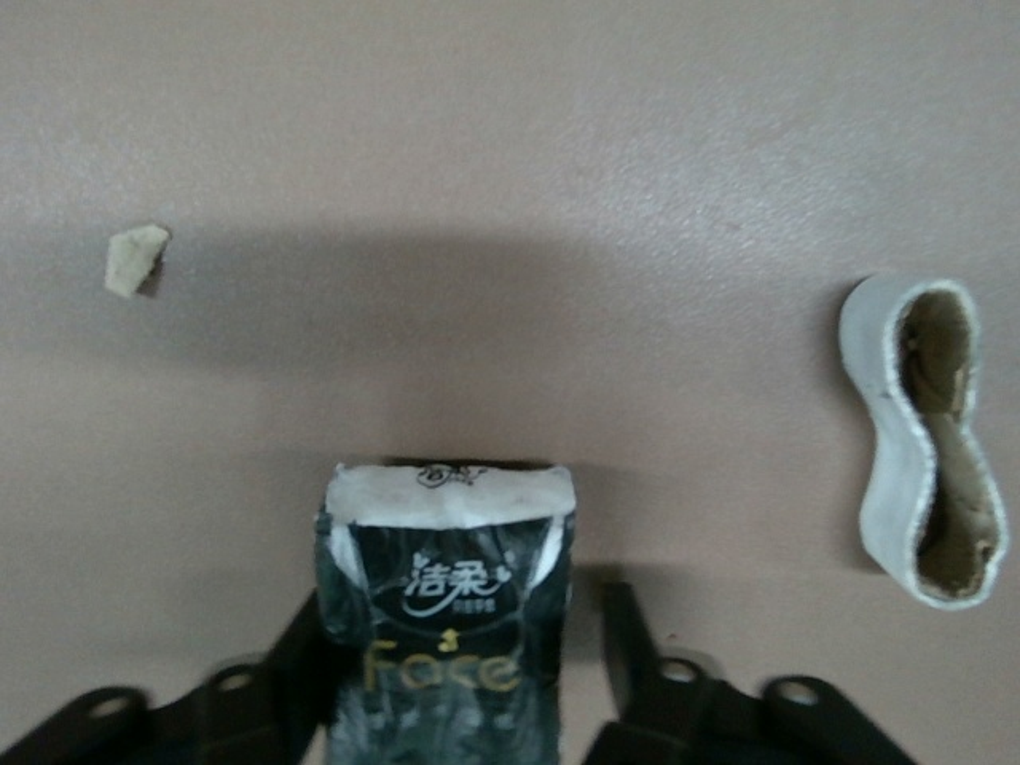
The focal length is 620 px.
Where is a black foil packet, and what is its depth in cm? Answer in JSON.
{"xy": [445, 598], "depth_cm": 10.8}
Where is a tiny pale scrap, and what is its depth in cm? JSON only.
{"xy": [133, 257], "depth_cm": 13.9}
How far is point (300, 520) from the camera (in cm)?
15.2
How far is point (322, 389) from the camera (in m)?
0.145
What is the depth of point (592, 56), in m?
0.127
